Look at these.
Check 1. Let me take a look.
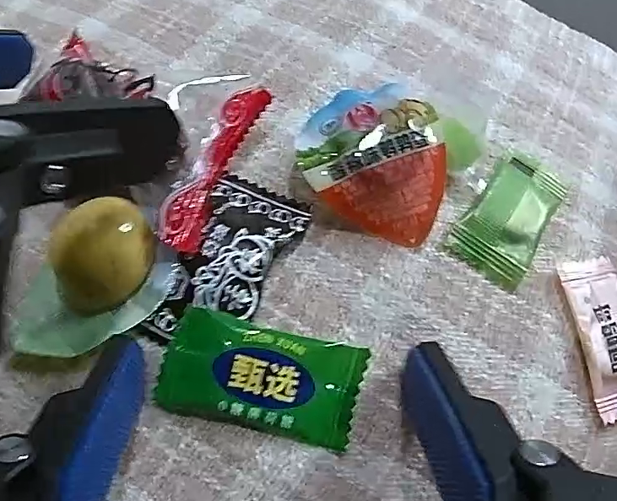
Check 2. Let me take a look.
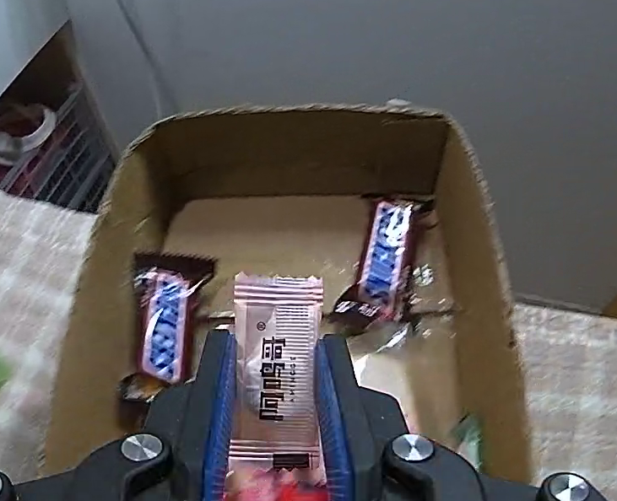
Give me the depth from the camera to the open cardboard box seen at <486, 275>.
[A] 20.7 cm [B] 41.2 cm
A

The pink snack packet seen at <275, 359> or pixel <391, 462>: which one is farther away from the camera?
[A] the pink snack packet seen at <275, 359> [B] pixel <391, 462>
A

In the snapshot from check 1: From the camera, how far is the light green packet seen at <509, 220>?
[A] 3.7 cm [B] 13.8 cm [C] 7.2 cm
B

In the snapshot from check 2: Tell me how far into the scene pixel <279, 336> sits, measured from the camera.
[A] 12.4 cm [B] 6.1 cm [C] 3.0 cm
A

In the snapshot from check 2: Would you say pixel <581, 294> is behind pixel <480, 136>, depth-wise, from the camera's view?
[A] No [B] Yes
B

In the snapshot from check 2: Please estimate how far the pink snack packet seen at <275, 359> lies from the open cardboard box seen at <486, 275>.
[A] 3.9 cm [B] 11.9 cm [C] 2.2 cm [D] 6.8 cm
B

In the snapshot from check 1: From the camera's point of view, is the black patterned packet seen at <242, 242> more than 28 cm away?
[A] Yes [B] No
B

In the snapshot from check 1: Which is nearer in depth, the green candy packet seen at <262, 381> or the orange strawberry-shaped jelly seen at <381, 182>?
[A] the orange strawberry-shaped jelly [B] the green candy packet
B

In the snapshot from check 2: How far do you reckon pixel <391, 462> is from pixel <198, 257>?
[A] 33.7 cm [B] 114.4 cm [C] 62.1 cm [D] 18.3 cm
D

